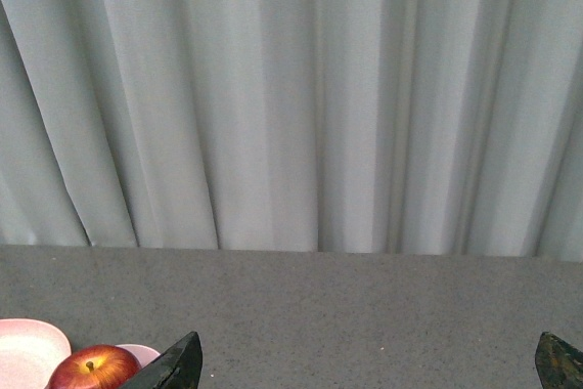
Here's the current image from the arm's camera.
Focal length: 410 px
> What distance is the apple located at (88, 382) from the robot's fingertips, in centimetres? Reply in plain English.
The gap from the gripper tips to the apple located at (88, 382) is around 34.1cm.
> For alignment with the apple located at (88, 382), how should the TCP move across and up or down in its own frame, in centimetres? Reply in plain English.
To center the apple located at (88, 382) on the tool axis, the gripper moves 21.6cm left and 20.4cm down.
